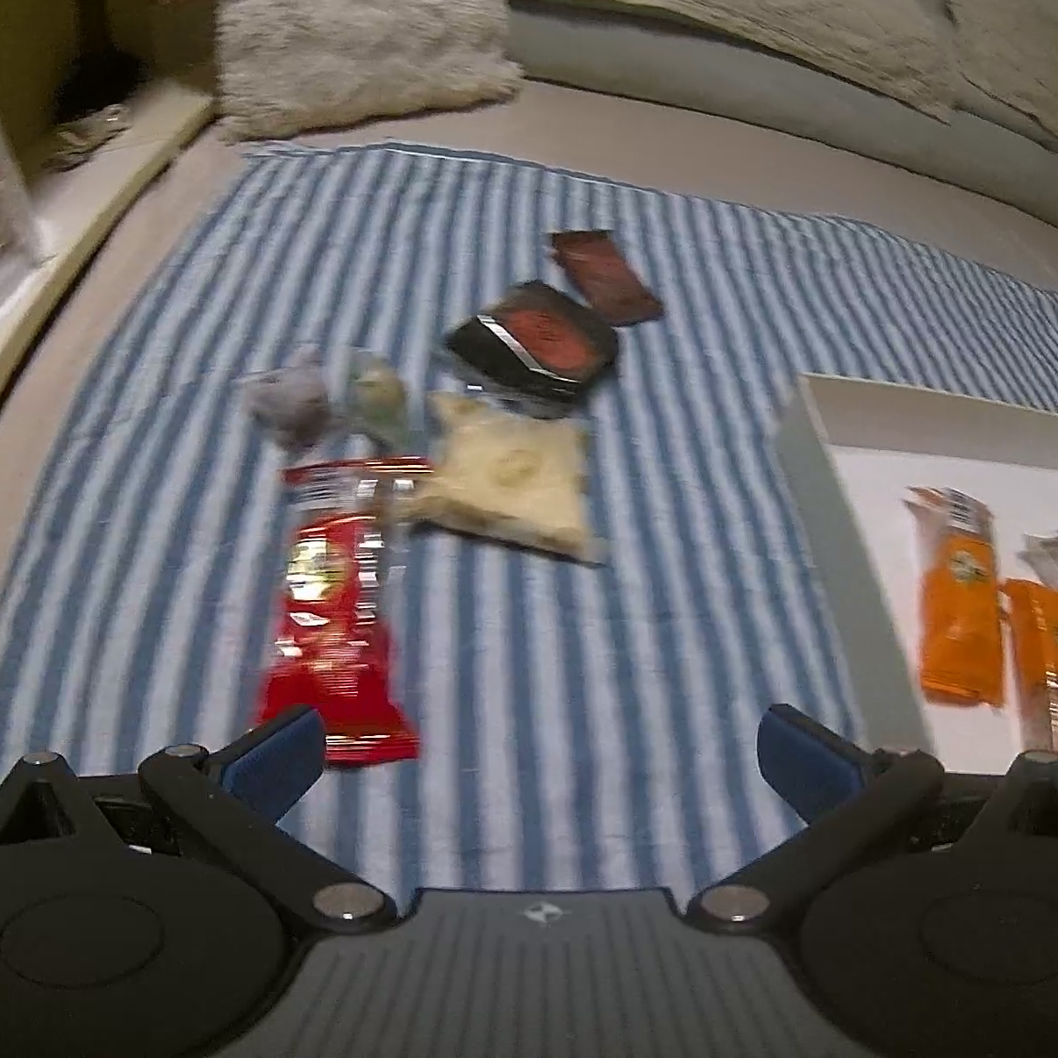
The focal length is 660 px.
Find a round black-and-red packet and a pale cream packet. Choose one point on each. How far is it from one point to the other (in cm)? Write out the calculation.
Round black-and-red packet: at (533, 339), depth ~ 33.3 cm
Pale cream packet: at (507, 479), depth ~ 28.2 cm
Offset across the image ~ 8.3 cm
Depth offset = 33.3 - 28.2 = 5.1 cm
Straight-line distance = sqrt(offset across the image**2 + depth offset**2) = sqrt(8.3**2 + 5.1**2) = 9.7 cm
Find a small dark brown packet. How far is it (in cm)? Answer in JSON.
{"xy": [604, 272], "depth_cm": 40.8}
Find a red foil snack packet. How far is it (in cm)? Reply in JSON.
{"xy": [333, 619], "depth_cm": 22.7}
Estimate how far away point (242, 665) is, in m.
0.226
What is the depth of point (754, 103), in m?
0.690
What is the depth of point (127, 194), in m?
0.388
